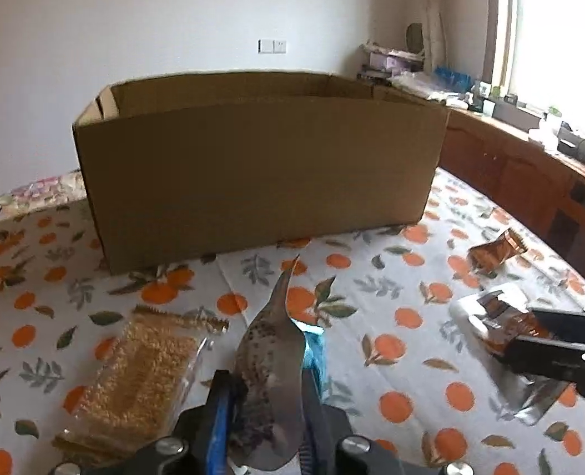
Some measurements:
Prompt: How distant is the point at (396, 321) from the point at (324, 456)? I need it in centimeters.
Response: 16.4 centimeters

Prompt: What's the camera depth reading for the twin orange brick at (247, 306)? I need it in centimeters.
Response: Not in the image

